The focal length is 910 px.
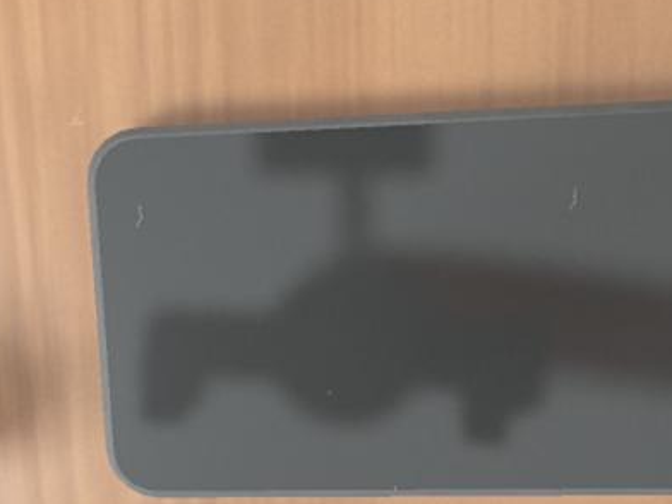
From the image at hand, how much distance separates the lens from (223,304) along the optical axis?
0.17 meters

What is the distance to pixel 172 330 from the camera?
0.17 metres

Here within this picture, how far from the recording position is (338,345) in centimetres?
16.7

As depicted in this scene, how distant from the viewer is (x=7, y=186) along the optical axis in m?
0.17

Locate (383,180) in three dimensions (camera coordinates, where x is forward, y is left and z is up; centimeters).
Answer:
(16.3, -0.8, 1.3)

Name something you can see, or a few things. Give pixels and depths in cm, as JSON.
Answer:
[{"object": "phone", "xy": [486, 302], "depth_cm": 16.6}]

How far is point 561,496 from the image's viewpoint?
7.03 inches

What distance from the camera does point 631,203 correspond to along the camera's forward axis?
0.536 ft

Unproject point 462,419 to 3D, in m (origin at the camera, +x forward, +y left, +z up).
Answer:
(0.168, -0.023, -0.031)

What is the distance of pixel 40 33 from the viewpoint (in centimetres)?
16.8

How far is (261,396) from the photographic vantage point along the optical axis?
16.8 cm
